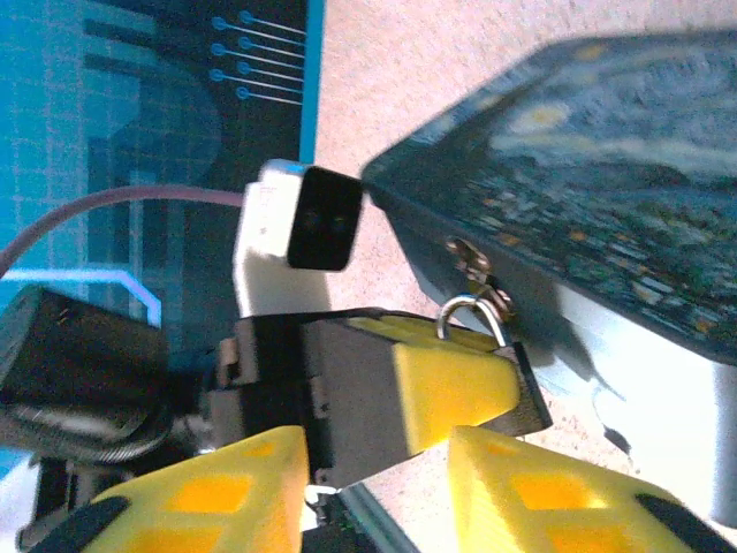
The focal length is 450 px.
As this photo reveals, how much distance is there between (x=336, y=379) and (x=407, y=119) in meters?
0.345

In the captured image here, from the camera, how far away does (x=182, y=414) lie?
0.213 m

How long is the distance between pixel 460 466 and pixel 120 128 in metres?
0.706

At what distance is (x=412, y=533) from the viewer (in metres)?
0.417

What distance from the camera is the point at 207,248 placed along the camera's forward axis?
710mm

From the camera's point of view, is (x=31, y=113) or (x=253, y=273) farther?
(x=31, y=113)

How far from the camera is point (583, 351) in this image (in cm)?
12.4

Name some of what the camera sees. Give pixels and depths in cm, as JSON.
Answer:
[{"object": "dark blue swirl-patterned tin", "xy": [599, 161], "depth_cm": 13.7}, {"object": "black padlock", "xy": [532, 399], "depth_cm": 14.0}]

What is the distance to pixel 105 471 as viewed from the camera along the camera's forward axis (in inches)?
8.56

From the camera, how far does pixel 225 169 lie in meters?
0.704

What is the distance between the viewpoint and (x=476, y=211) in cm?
14.2

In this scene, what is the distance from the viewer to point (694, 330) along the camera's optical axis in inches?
3.55

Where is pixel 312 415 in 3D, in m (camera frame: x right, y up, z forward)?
(-0.022, -0.050, 0.169)

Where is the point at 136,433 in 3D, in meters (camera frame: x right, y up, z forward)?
(-0.105, -0.069, 0.201)

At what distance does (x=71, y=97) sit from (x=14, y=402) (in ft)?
1.933

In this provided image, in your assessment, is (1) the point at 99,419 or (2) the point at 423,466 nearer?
(1) the point at 99,419

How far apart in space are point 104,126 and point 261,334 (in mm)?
613

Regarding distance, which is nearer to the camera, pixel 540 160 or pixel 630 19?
pixel 540 160
